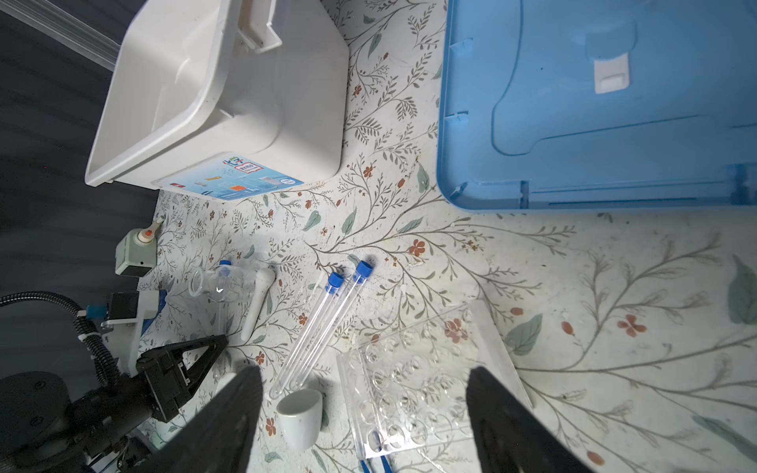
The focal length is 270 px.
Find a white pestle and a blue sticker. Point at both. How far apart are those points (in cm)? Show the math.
White pestle: at (266, 276), depth: about 34.8 cm
Blue sticker: at (230, 178), depth: about 33.0 cm
Offset across the image: about 12.4 cm
Depth offset = 34.8 - 33.0 = 1.8 cm
Distance = sqrt(offset across the image^2 + depth offset^2) = sqrt(12.4^2 + 1.8^2) = 12.5 cm
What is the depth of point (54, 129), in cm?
56.2
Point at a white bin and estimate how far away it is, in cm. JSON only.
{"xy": [222, 120], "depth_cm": 20.6}
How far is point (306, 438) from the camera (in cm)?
25.1
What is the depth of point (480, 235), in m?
0.227
